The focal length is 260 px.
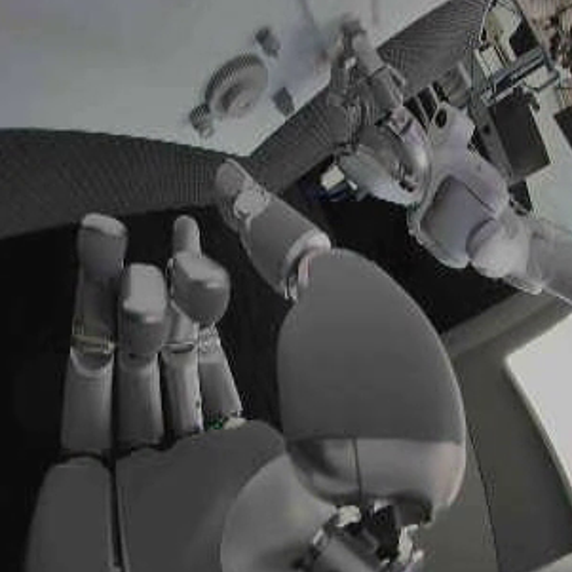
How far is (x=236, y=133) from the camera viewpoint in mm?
293

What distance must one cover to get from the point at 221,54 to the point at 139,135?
3.53 inches

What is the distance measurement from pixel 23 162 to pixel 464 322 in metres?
3.062

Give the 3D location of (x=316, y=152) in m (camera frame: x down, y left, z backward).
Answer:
(-0.258, -0.079, -0.594)

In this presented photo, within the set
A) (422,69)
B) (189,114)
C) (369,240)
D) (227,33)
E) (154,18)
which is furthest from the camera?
(369,240)

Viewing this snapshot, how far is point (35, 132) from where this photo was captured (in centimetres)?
10.0

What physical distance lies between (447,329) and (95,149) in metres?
3.050

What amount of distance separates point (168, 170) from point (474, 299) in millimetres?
2896

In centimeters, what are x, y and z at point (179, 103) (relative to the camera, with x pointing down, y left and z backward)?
(-12.3, 8.5, -18.0)

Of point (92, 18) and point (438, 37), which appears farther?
point (438, 37)

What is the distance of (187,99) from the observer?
18.1 centimetres

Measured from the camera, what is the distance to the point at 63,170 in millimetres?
147

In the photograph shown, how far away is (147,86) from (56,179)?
0.102 meters

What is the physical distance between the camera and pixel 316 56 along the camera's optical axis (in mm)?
230

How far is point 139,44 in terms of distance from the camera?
10.8cm

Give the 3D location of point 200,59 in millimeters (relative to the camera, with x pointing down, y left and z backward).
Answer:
(-133, 58, -152)

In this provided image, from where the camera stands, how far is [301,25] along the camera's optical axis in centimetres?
17.5

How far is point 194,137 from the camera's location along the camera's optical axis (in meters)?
0.240

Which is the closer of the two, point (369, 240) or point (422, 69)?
point (422, 69)

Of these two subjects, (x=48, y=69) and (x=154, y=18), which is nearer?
(x=48, y=69)

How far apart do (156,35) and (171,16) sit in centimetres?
1.4

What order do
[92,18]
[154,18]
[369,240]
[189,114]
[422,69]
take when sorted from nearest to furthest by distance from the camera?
[92,18] → [154,18] → [189,114] → [422,69] → [369,240]

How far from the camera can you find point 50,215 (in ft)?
0.571
